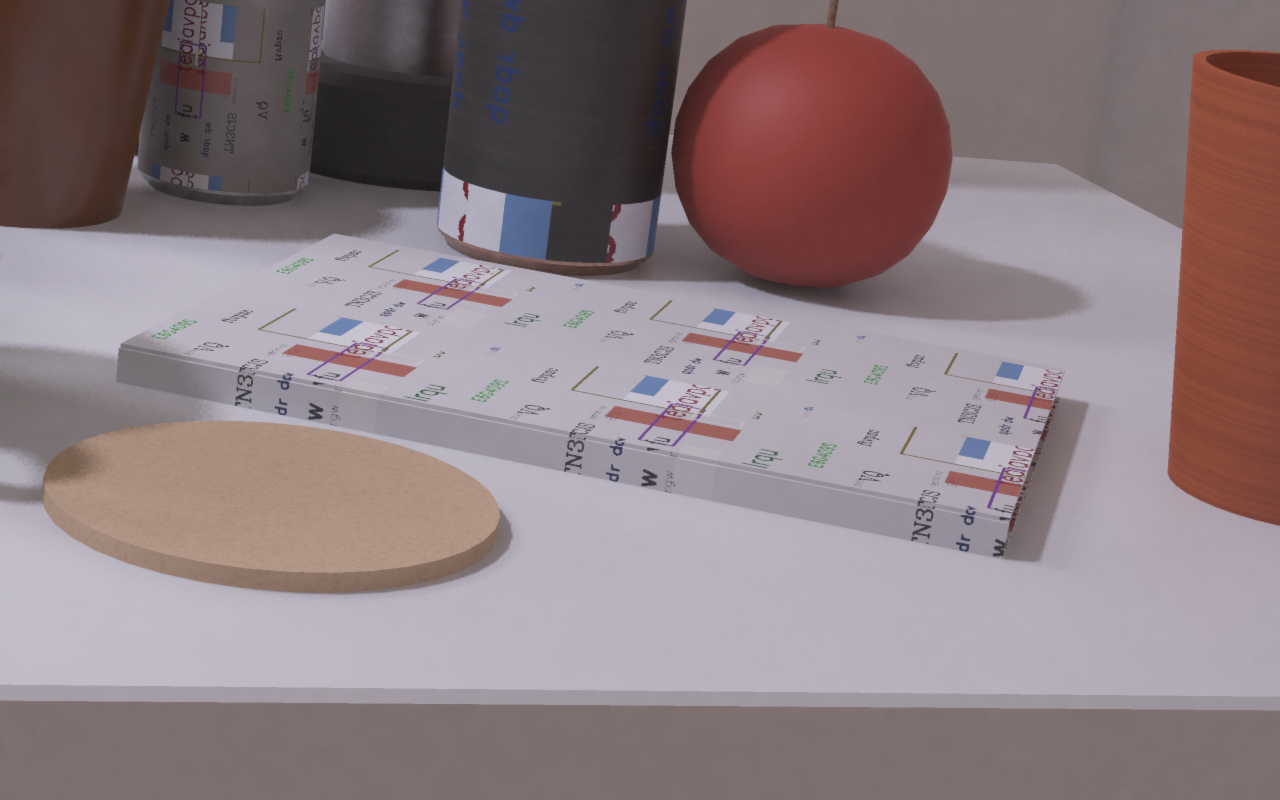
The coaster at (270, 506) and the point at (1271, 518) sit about 24.1 centimeters from each other.
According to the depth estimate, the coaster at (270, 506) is 52.1 centimeters from the camera.
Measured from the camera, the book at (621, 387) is 61.9 centimeters away.
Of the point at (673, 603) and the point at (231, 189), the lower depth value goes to the point at (673, 603).
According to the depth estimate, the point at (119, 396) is 59.1 centimeters from the camera.
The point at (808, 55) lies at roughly 75.0 centimeters from the camera.
